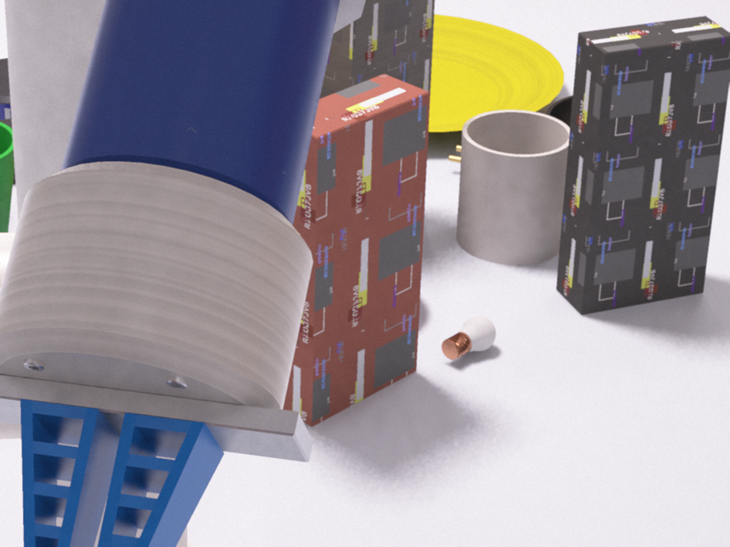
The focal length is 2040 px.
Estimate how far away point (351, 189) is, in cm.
115.2
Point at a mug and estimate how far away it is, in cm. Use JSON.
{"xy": [512, 186], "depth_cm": 136.2}
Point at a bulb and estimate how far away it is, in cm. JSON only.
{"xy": [470, 337], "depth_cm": 127.1}
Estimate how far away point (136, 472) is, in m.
0.468
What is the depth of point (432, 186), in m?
1.494
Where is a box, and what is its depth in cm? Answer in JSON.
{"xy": [642, 162], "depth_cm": 129.3}
